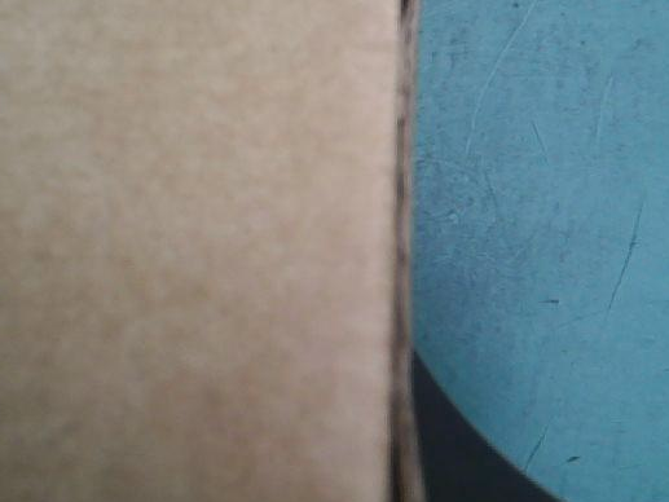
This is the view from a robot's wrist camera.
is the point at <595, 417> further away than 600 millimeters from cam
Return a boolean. false
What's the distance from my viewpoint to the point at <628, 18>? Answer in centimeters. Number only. 24.9
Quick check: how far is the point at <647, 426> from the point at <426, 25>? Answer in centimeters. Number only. 17.4
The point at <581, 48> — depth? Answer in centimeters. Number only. 24.9
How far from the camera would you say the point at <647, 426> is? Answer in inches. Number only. 9.1
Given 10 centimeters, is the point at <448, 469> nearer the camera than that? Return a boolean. true
